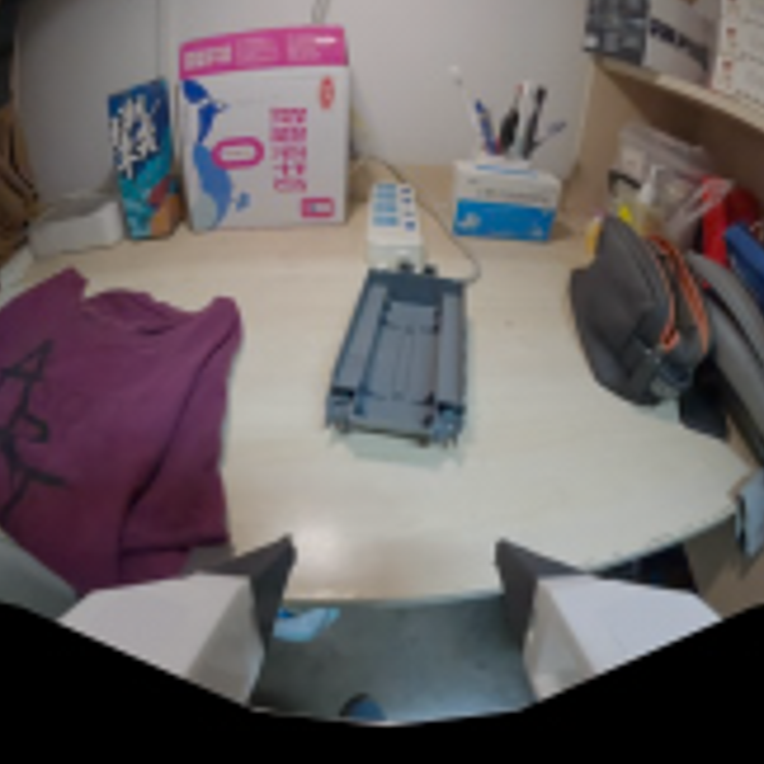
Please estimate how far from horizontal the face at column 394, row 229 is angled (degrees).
2
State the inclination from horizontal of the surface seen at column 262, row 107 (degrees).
89
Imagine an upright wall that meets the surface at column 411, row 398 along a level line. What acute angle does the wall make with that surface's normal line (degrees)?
2
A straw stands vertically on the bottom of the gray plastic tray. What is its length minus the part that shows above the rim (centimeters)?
3
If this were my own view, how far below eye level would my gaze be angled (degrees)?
46
